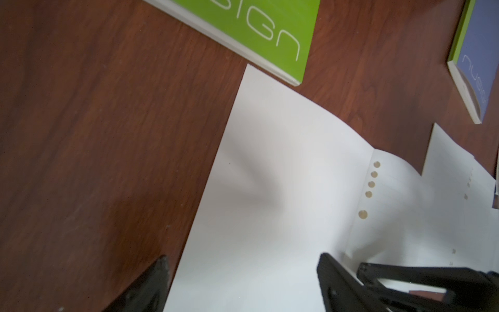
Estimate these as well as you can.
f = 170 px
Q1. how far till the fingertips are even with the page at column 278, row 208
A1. The page at column 278, row 208: 4.1 centimetres.

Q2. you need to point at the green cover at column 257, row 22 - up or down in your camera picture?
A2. Up, in the image.

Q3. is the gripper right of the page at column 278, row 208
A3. nope

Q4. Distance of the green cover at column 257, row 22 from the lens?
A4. Maybe 11.1 centimetres.

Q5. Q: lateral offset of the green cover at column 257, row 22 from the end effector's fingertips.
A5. Something like 0.7 centimetres right.

